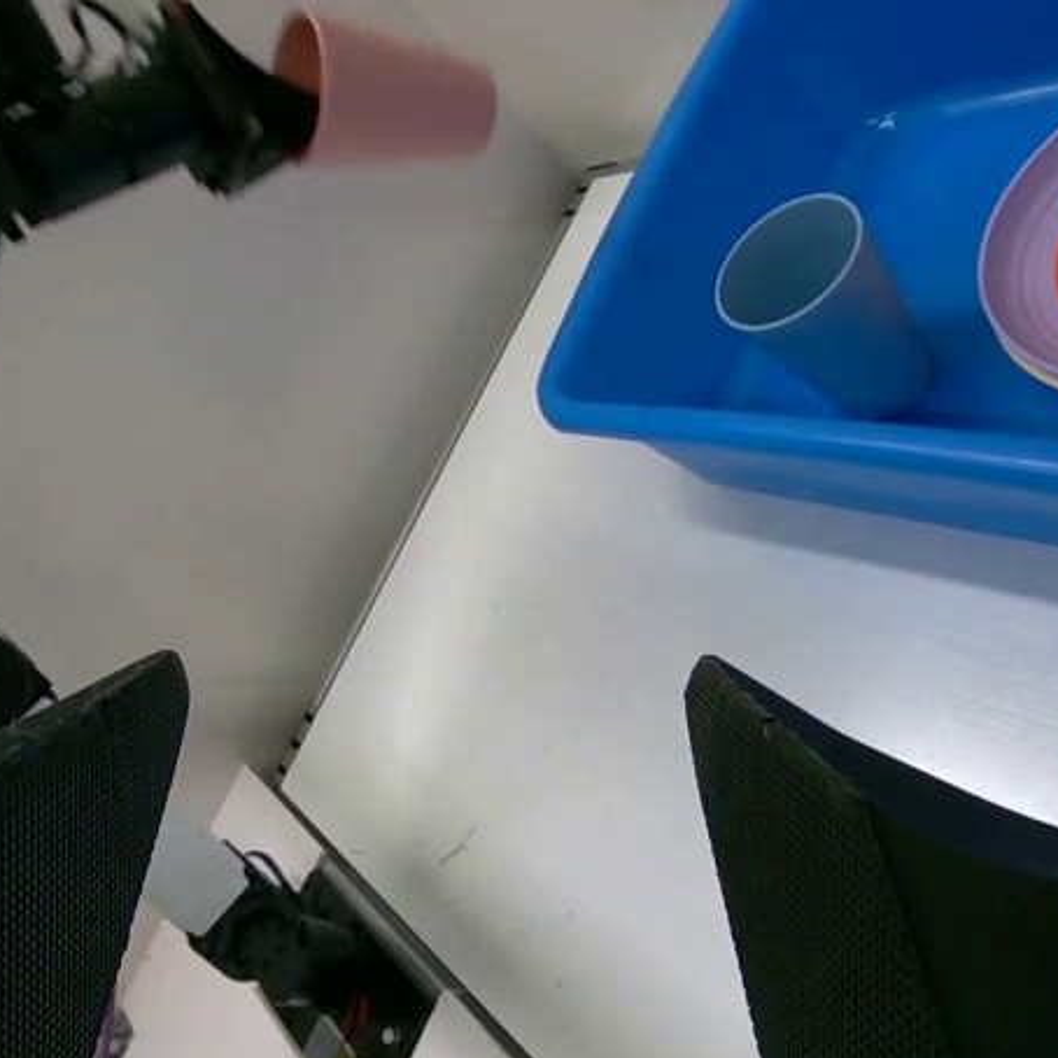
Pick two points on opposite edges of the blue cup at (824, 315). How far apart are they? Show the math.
Real span: about 7.3 cm
Opposite edges: (762, 347), (893, 282)
Span in the image = sqrt((893 - 762)^2 + (347 - 282)^2) = 146 px
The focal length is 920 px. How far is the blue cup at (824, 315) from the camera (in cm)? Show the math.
Distance = focal length * real span / span in the image = 920 * 7.3 / 146 = 46.0 cm
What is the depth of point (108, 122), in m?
0.496
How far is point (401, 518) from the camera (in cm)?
96.7
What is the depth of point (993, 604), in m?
0.471
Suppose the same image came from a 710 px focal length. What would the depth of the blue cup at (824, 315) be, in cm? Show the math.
Distance = focal length * real span / span in the image = 710 * 7.3 / 146 = 35.5 cm
